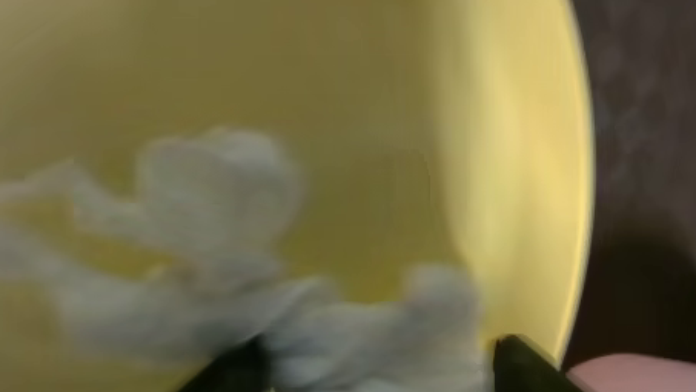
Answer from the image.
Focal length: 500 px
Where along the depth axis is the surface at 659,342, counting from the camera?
approx. 0.166 m

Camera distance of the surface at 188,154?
approx. 0.102 m

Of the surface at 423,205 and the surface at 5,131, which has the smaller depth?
the surface at 5,131

